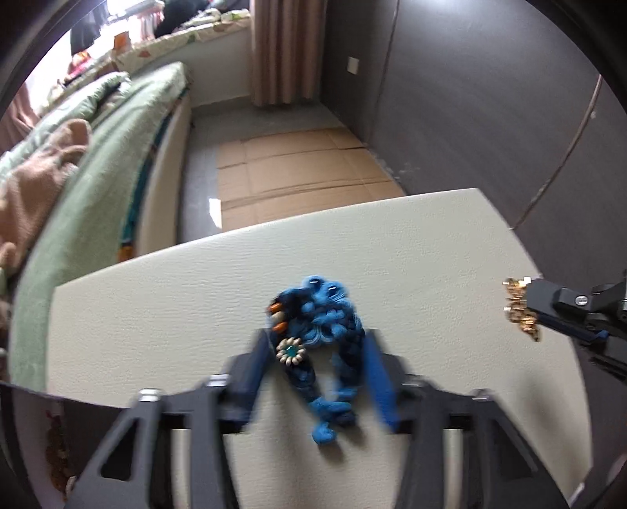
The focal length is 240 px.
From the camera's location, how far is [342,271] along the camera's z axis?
15.0 centimetres

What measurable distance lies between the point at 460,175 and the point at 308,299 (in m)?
0.680

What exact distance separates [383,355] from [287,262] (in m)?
0.085

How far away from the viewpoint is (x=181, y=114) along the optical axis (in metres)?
0.782

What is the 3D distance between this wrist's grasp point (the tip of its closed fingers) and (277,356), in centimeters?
2.6

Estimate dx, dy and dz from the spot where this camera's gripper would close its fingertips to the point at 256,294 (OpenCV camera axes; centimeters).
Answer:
(-3.4, -2.2, 0.9)

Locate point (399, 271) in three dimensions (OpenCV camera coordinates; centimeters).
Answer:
(5.5, -0.1, 15.2)

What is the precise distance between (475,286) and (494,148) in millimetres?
534

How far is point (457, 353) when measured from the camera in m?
0.124

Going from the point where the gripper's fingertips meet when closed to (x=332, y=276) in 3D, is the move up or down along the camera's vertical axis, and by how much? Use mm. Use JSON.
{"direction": "up", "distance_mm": 32}

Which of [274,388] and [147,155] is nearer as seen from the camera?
[274,388]

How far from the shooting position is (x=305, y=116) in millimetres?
1186

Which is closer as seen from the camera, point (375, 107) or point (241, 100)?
point (375, 107)

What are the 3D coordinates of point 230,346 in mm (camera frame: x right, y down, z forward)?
(-46, 41, 122)

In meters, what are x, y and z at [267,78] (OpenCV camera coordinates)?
(-0.270, -1.083, 1.007)

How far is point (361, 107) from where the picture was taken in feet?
3.031

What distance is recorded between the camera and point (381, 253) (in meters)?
0.158

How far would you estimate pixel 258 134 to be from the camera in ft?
3.474

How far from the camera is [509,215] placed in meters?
0.444

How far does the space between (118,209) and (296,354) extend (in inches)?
14.86

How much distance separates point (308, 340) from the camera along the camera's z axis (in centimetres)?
11.7

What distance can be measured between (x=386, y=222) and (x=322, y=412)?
13.5cm

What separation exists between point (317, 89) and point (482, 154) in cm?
123.8

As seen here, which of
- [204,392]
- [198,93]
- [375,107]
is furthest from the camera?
[198,93]

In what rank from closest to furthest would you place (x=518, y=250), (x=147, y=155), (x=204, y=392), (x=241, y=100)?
(x=204, y=392) → (x=518, y=250) → (x=147, y=155) → (x=241, y=100)

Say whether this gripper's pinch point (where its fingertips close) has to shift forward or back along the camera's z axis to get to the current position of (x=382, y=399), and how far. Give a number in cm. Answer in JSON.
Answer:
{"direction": "back", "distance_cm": 5.6}

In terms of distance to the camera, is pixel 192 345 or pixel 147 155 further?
pixel 147 155
